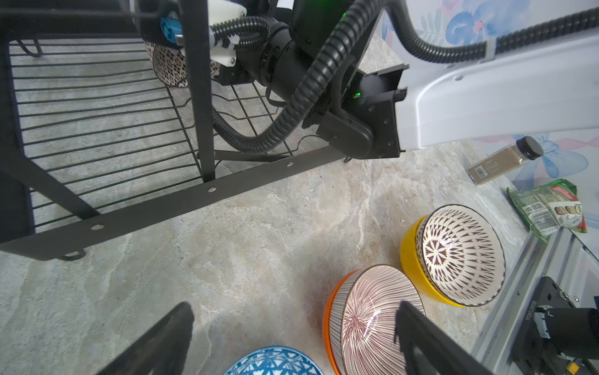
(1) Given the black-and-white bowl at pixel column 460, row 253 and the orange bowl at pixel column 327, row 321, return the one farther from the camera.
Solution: the black-and-white bowl
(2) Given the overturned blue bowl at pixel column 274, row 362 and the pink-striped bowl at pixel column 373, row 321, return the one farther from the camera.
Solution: the pink-striped bowl
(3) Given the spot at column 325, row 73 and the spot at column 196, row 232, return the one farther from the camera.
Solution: the spot at column 196, row 232
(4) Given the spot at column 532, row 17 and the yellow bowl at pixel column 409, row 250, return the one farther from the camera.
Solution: the spot at column 532, row 17
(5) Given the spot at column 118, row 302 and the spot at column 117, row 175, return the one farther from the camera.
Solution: the spot at column 117, row 175
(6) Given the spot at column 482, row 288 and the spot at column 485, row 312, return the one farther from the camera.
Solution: the spot at column 485, row 312
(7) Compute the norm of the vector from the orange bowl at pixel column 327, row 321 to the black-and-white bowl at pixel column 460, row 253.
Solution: ~231 mm
